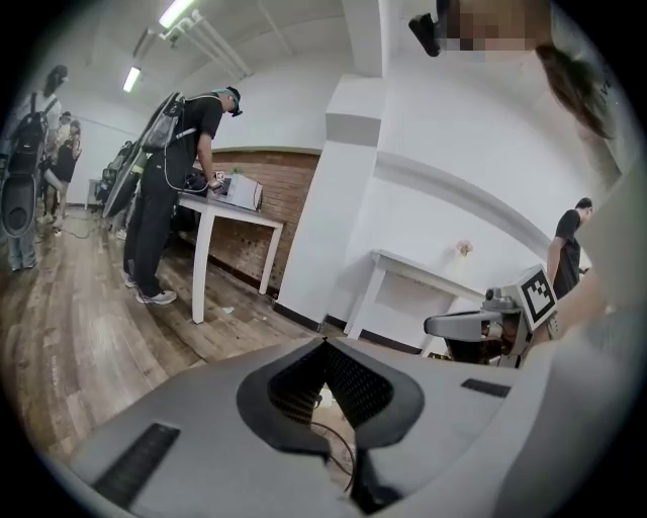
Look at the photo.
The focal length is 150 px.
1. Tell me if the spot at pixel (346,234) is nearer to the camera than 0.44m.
No.
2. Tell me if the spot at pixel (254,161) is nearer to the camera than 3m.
Yes.
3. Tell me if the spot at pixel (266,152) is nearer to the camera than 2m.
Yes.
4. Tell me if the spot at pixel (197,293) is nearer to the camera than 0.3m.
No.
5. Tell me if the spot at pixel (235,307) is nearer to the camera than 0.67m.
No.
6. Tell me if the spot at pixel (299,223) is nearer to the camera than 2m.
Yes.
